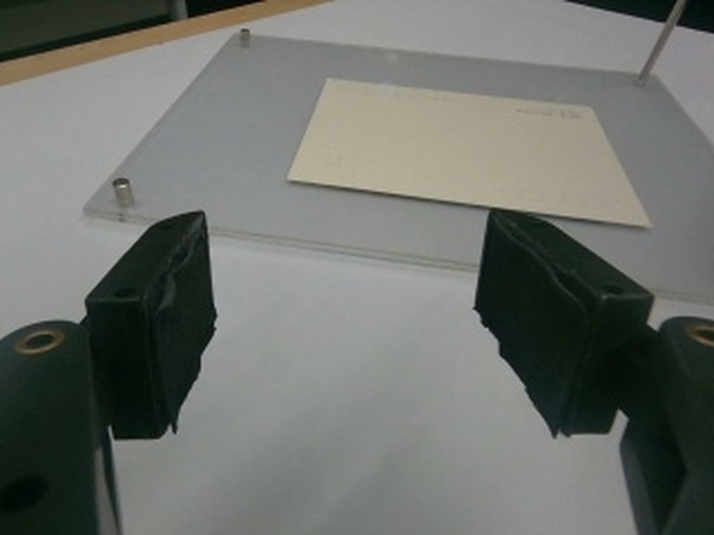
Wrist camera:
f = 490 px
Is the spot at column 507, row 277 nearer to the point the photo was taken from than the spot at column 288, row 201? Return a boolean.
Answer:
true
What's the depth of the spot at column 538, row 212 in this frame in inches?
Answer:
approx. 10.2 in
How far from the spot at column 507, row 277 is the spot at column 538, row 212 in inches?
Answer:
approx. 6.9 in
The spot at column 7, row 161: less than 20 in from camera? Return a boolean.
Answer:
true
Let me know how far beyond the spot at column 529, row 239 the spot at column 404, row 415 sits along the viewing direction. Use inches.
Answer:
approx. 3.0 in
